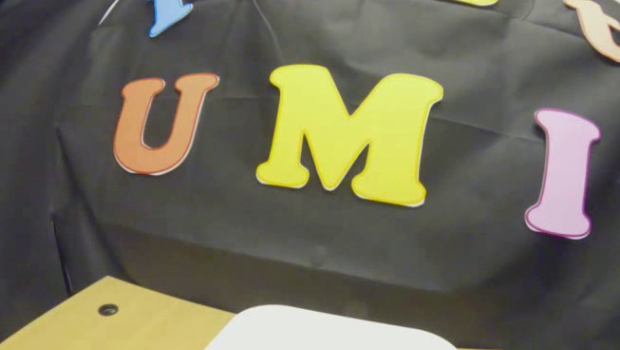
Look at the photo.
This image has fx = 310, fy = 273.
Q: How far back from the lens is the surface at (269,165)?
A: 63.8cm from the camera.
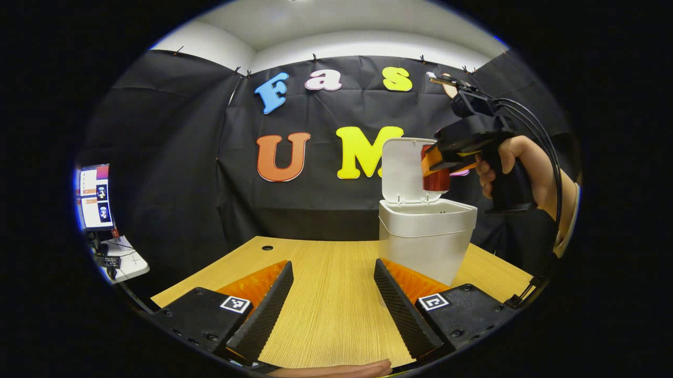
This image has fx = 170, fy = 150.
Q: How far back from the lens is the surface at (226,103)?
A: 74.2cm from the camera.
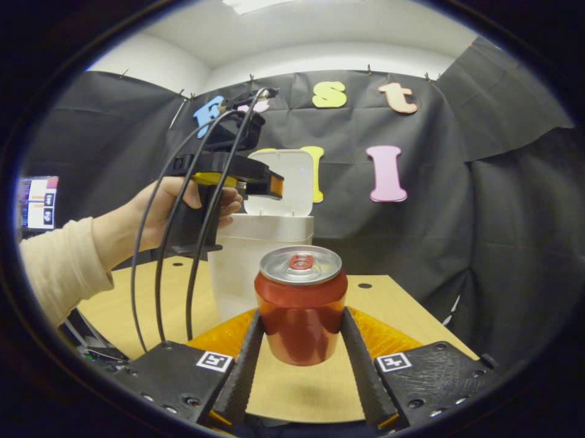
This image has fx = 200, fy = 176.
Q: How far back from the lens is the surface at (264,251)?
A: 31.9cm from the camera.
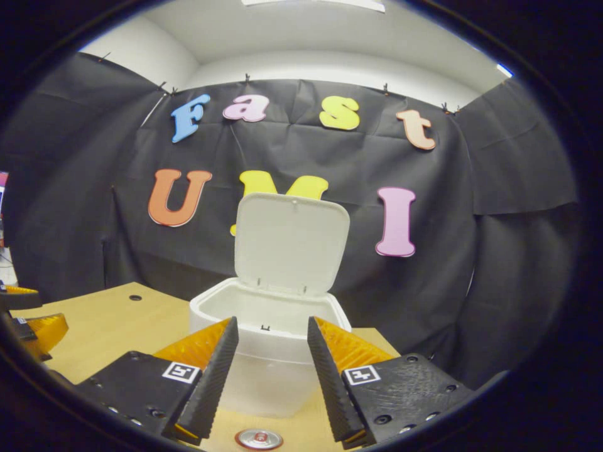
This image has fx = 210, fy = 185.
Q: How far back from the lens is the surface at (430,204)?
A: 70.7cm from the camera.
